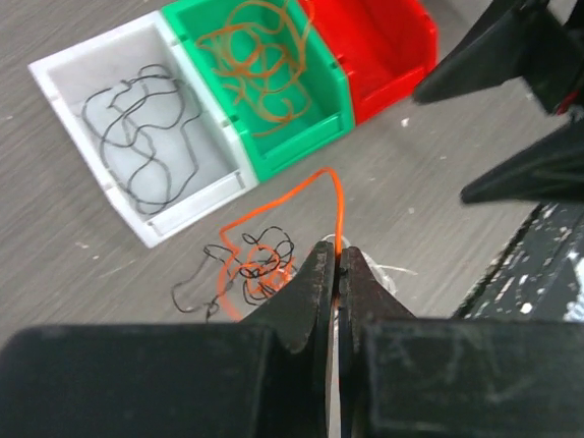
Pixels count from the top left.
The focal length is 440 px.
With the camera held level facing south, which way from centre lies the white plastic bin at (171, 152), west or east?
East
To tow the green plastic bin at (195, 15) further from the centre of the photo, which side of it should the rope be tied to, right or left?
Left
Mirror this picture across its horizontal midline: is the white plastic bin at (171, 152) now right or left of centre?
Left
